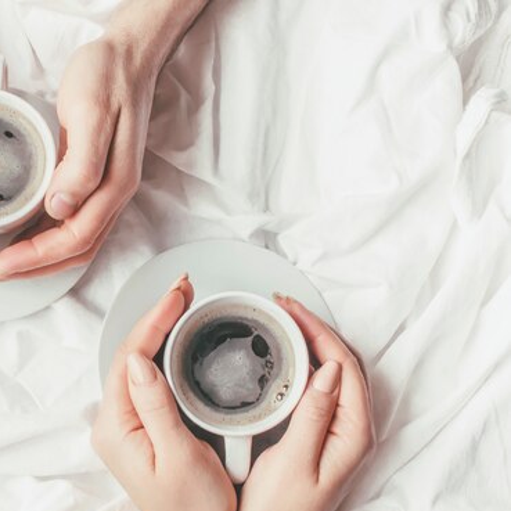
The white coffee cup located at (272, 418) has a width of 8 cm.
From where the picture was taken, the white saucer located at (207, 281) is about 92 cm away.
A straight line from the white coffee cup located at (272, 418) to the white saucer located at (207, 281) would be 11 cm long.
